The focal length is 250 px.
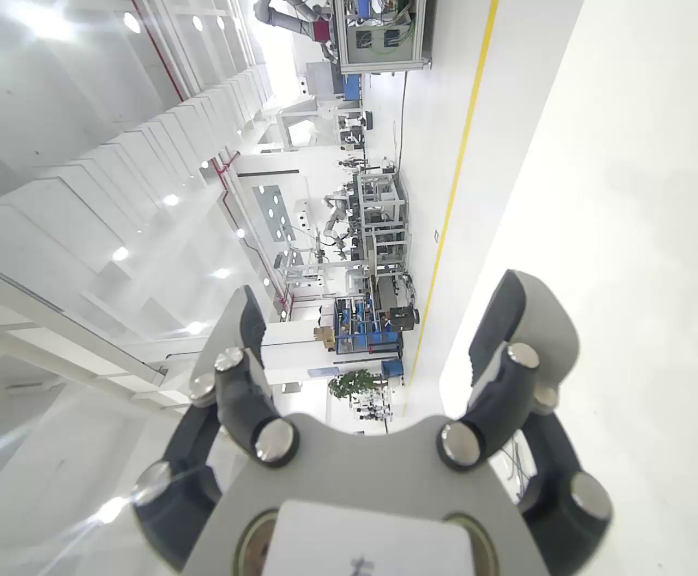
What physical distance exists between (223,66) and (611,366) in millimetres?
7145

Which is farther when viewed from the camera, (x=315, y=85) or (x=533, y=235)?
(x=315, y=85)

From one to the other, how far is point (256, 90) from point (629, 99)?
274.39 inches

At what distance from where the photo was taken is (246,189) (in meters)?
6.372

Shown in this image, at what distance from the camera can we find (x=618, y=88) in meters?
0.193

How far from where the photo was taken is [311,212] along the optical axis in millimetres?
6569

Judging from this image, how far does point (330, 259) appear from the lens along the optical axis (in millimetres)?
5219

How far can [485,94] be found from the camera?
5.222 ft

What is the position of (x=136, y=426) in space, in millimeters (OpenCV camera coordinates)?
(-3724, 2502, 3870)

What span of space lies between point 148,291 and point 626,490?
5.205 meters

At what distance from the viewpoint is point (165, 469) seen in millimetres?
62

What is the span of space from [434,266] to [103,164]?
162.70 inches

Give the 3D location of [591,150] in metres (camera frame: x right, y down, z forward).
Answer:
(0.202, -0.108, 0.221)

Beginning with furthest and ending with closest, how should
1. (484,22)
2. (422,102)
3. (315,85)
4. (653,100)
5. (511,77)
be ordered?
(315,85)
(422,102)
(484,22)
(511,77)
(653,100)

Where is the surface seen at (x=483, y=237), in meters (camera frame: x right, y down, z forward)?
(0.838, -0.234, 1.779)

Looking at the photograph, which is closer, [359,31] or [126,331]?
[359,31]

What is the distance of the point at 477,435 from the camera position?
60mm

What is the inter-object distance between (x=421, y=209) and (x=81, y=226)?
4050 millimetres

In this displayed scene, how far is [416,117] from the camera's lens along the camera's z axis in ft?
10.335

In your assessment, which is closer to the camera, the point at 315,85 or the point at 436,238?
the point at 436,238

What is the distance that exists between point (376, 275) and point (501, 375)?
181.20 inches

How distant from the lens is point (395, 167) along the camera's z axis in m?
4.652

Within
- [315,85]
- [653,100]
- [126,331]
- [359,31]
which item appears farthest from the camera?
[315,85]
